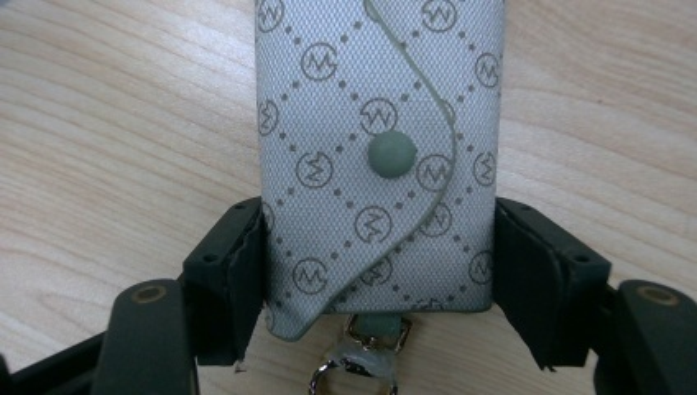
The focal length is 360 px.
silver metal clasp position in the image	<362, 364>
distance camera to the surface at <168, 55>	10.8 centimetres.
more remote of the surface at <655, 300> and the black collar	Not found.
